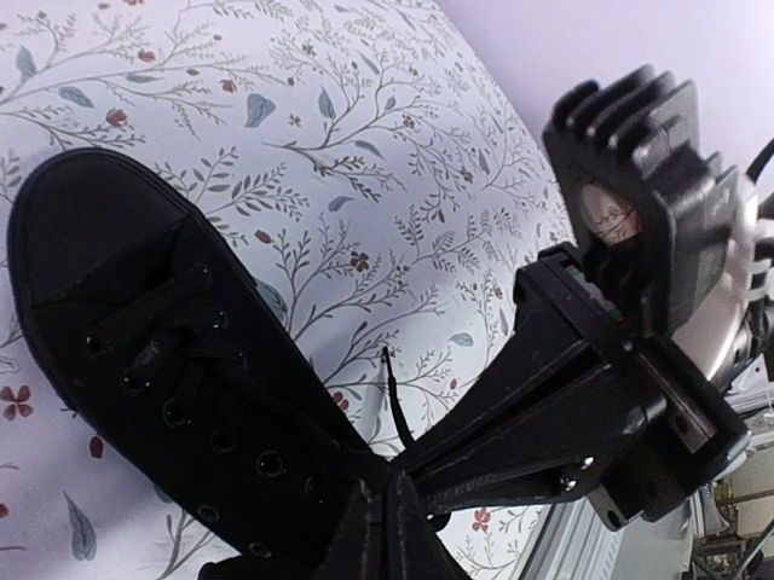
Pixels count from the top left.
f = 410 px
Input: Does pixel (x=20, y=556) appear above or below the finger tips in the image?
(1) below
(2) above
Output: 1
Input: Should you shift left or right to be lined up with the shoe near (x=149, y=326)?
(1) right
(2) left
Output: 2
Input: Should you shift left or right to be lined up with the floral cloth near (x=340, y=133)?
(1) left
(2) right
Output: 1
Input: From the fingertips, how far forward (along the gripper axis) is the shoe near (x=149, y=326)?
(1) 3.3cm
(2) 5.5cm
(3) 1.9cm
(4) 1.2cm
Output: 1
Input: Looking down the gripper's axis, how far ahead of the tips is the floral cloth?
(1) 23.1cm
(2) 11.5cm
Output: 1
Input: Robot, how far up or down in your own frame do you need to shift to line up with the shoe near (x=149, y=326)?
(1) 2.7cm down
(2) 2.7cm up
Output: 2
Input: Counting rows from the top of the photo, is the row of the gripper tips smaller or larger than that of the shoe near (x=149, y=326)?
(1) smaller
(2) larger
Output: 2
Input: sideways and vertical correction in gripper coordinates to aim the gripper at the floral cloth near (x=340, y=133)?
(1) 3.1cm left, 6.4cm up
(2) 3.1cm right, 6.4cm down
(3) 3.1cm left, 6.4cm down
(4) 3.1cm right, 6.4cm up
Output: 1
